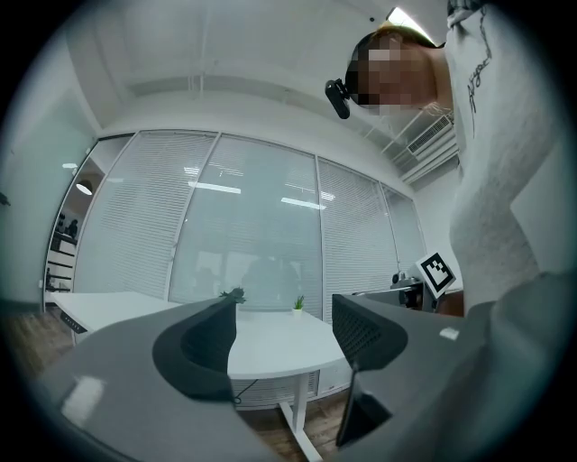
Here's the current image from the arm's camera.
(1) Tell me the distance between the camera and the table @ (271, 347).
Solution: about 35.3 centimetres
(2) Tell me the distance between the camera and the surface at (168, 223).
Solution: about 76.5 centimetres
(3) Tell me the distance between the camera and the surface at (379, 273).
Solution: about 118.0 centimetres
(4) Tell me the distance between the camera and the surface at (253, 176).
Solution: about 109.6 centimetres
